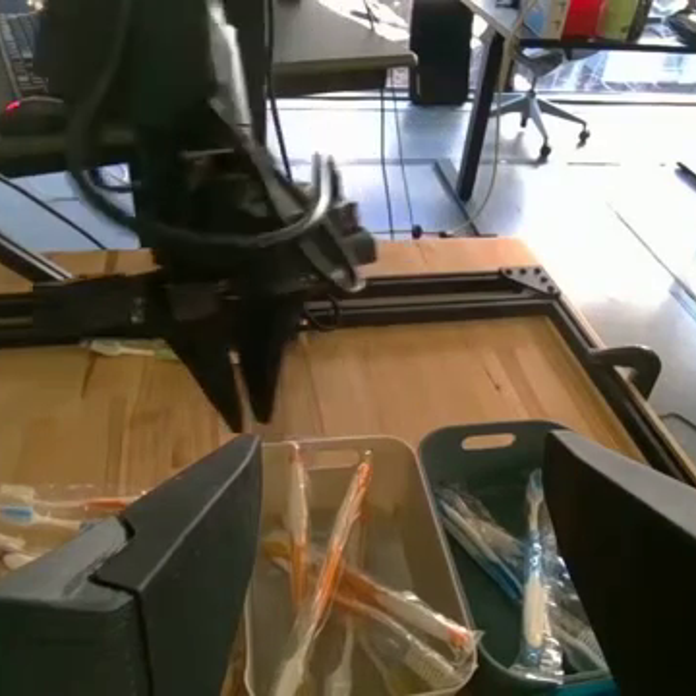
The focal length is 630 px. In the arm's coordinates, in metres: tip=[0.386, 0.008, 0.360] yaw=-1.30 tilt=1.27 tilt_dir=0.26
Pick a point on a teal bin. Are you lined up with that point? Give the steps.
Teal bin: at (478, 457)
Where the gripper would land, going straight down: below the picture
Gap right in the picture ≈ 0.106 m
Gap up in the picture ≈ 0.287 m
Picture right, in the arm's axes = (cos(yaw), sin(yaw)) = (cos(-1.30), sin(-1.30)) = (0.267, -0.964)
Picture up, in the arm's axes = (-sin(yaw), cos(yaw)) = (0.964, 0.267)
Move = gap right × picture right + gap up × picture up = 0.106 × (0.267, -0.964) + 0.287 × (0.964, 0.267) = (0.305, -0.026) m
New position = tip + move = (0.386, 0.008) + (0.305, -0.026) = (0.691, -0.018) m
Distance to move = √(0.305² + (-0.026)²) = 0.306 m
Lined up (within 0.02 m)? 0.306 ≥ 0.02, so no
